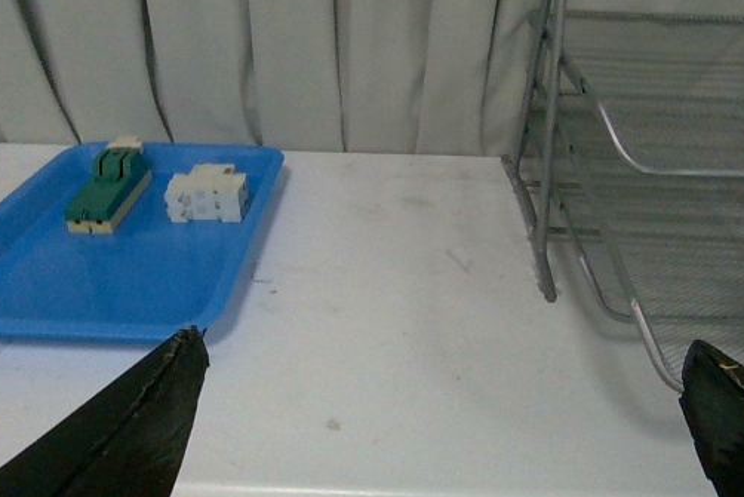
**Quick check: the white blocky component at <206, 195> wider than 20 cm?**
Nope.

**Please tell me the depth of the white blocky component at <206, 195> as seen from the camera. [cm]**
58.8 cm.

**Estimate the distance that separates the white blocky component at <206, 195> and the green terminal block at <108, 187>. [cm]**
11.0 cm.

